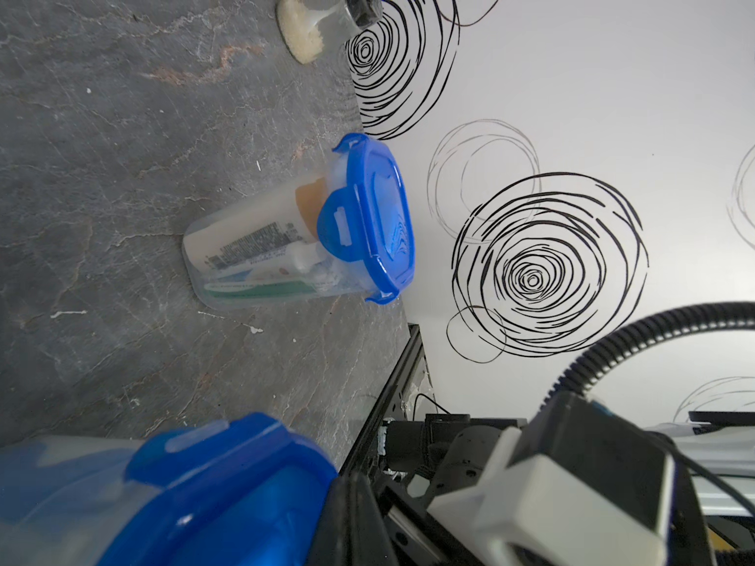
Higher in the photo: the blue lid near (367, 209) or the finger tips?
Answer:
In the photo, the blue lid near (367, 209) appears higher than the finger tips.
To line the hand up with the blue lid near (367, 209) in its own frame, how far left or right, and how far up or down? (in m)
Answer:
You'd move 0.010 metres to the right and 0.052 metres up.
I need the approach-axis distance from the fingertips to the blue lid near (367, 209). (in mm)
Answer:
The blue lid near (367, 209): 98 millimetres.
